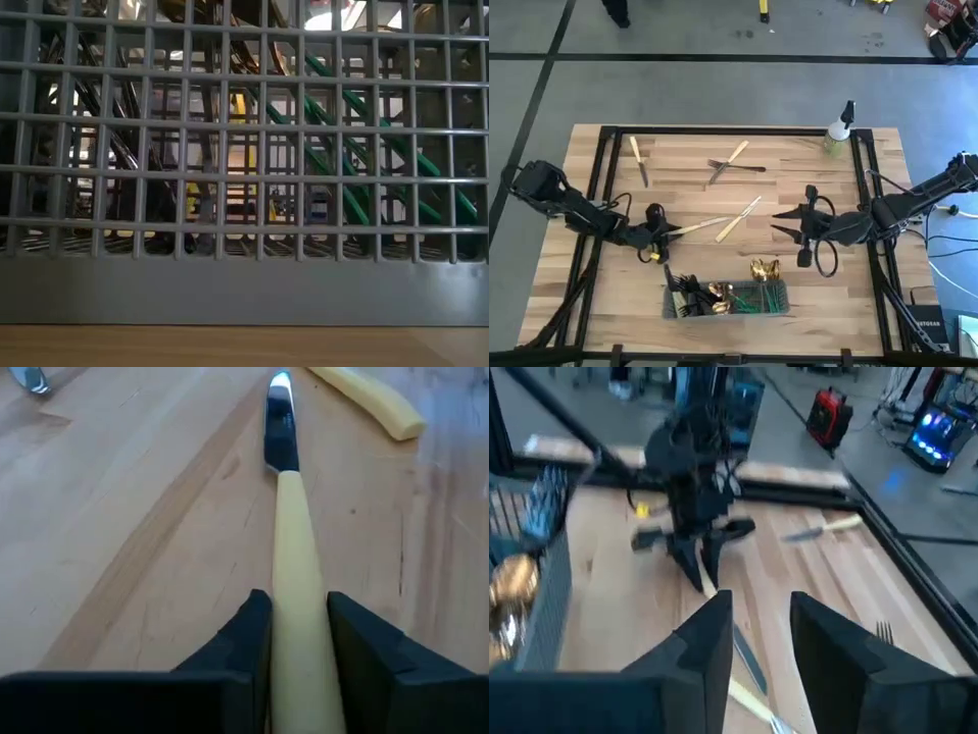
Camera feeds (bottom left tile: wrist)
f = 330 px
<question>Work out how far the knife at x=282, y=520 is from the surface at x=220, y=647.</question>
<answer>5.0 cm</answer>
<question>Report the depth value at the knife at x=282, y=520.</question>
<answer>10.4 cm</answer>
<question>Find the depth of the surface at x=220, y=647.</question>
<answer>6.8 cm</answer>
